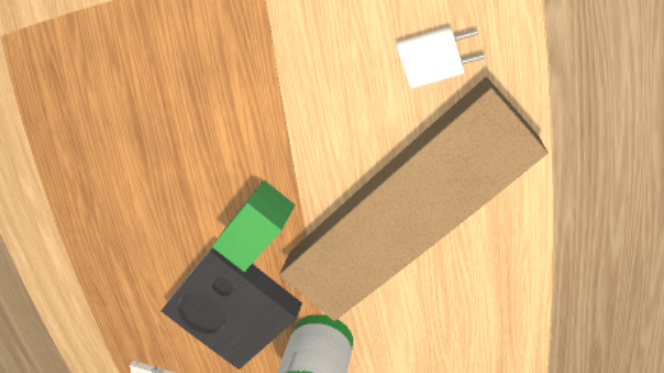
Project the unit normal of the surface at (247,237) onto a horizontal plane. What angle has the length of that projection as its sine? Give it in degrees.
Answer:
0
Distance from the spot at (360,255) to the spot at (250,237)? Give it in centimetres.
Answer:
9.2
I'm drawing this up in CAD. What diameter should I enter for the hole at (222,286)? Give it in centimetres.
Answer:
2.2
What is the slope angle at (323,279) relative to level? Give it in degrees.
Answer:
0
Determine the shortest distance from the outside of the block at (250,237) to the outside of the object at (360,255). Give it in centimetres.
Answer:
2.5
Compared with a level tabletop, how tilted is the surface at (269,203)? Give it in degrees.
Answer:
90
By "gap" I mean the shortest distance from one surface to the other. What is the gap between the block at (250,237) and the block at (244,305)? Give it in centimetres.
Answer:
2.2
